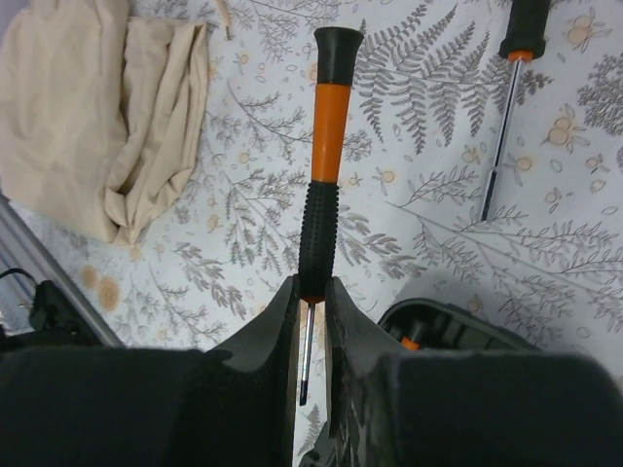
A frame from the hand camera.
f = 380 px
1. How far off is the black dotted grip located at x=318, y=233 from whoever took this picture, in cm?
The black dotted grip located at x=318, y=233 sits about 13.4 cm away.
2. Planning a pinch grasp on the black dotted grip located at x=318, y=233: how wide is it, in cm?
Around 1.3 cm, I'd say.
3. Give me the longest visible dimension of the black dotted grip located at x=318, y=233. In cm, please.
Estimated 4.3 cm.
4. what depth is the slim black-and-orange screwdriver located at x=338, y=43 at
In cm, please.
Estimated at 11.7 cm.
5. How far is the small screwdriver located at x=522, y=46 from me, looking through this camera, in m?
The depth is 0.220 m.
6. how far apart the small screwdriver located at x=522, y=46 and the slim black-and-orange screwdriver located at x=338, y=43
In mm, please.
Best guess: 162 mm.
